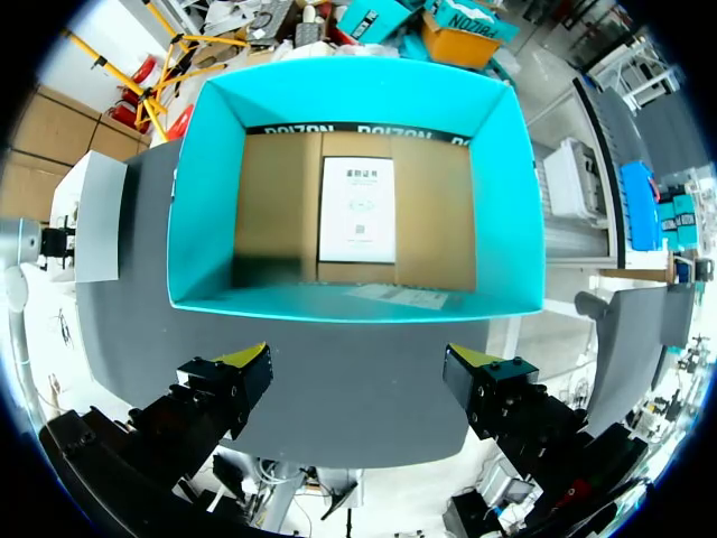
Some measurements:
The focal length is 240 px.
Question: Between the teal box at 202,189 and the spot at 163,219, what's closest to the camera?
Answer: The teal box at 202,189

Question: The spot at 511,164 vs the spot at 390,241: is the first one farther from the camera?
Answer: Nope

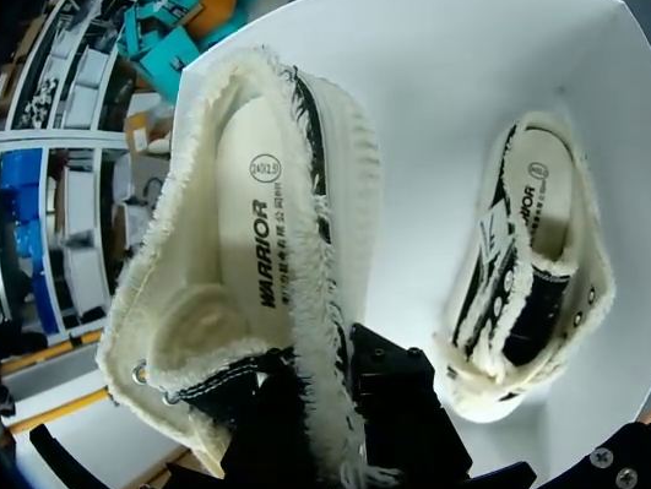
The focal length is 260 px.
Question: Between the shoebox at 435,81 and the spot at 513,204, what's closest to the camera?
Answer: The spot at 513,204

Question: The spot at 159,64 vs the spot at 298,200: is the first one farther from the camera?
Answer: Yep

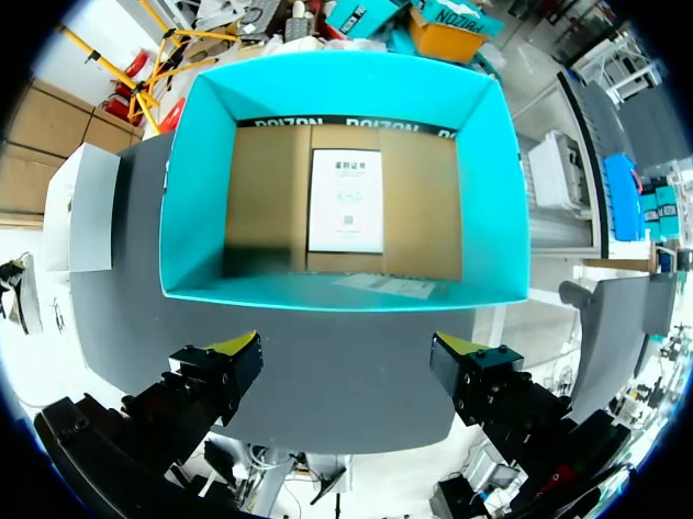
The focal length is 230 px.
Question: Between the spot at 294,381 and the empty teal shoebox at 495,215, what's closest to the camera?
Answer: The empty teal shoebox at 495,215

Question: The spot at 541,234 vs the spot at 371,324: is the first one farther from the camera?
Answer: Yep

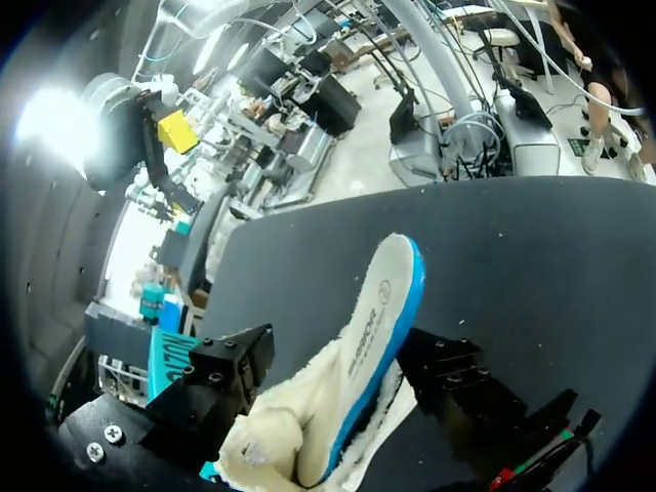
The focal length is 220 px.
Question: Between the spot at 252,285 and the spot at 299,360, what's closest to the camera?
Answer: The spot at 299,360

